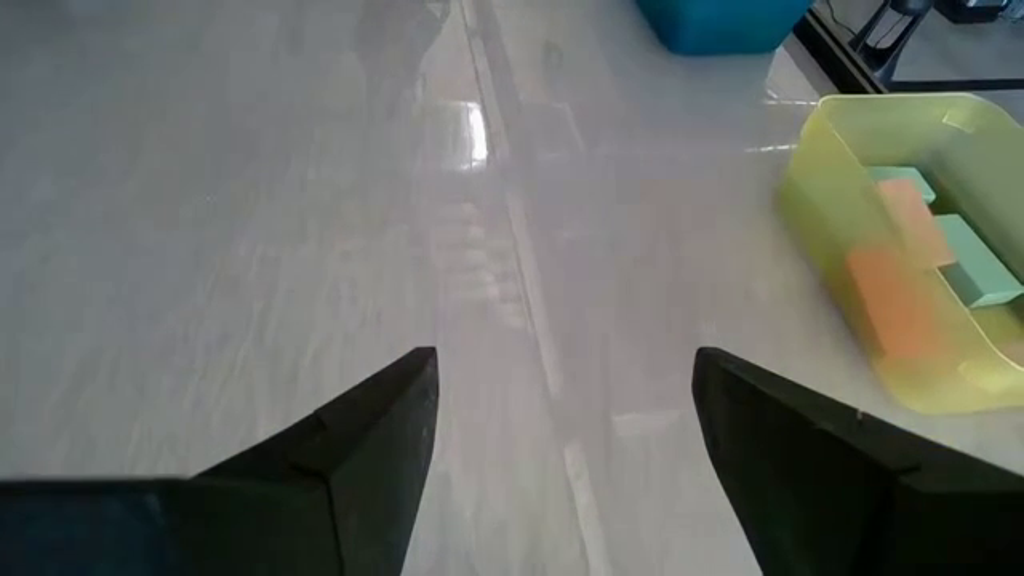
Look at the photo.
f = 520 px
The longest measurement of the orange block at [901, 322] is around 2.3 in.
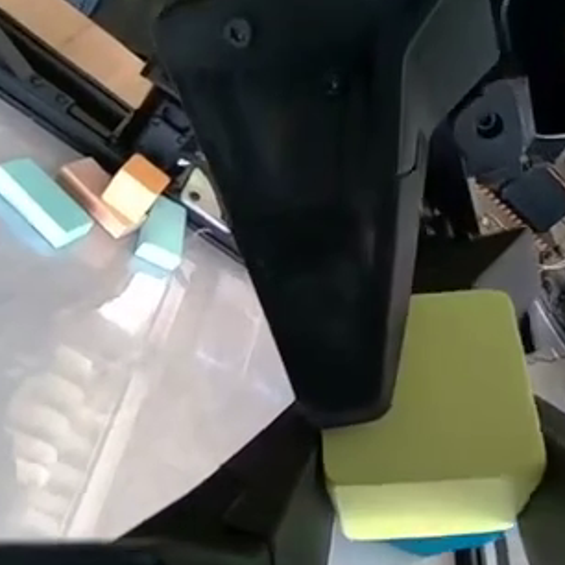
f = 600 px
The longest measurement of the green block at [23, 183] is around 2.6 in.
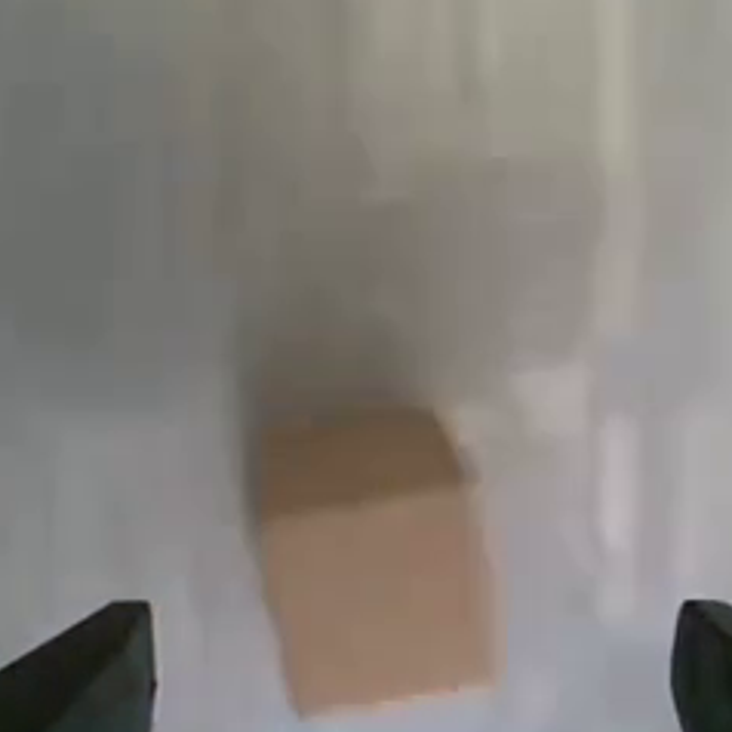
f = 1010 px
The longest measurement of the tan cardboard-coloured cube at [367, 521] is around 1.6 in.
